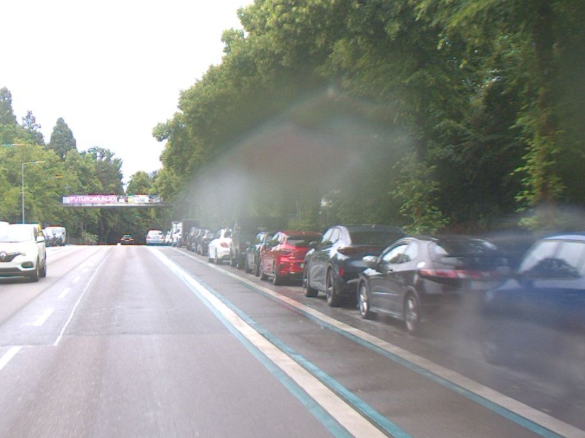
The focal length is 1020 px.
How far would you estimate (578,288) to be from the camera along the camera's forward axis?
10.1 m

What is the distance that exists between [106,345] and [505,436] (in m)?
6.98

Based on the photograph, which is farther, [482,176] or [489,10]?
[482,176]

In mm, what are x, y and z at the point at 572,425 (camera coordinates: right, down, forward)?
(2179, 1549, 8260)

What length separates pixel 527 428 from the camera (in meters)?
8.04

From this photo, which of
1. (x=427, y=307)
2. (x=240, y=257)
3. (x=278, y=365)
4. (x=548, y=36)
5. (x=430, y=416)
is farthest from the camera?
(x=240, y=257)

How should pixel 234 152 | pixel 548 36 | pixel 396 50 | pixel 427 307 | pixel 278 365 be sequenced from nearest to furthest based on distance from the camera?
pixel 278 365, pixel 427 307, pixel 548 36, pixel 396 50, pixel 234 152

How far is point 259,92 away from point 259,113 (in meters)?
0.95

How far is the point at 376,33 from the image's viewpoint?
2672cm

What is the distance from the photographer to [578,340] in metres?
10.1

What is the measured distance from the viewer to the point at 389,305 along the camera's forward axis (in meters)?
16.9

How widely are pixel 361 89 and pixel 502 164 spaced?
1200 cm

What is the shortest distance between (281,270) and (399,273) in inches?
455

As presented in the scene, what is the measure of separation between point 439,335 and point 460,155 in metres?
24.6

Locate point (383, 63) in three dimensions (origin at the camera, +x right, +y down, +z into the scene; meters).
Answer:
(2.29, -3.75, 26.32)

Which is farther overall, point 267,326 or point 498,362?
point 267,326

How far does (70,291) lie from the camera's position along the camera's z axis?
23.8m

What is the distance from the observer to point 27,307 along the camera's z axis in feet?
63.7

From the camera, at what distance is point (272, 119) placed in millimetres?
42688

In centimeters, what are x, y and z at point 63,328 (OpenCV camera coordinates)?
(-357, 163, 1565)

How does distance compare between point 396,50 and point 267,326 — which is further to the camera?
point 396,50

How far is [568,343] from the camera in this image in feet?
33.6

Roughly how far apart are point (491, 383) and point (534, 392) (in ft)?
1.73
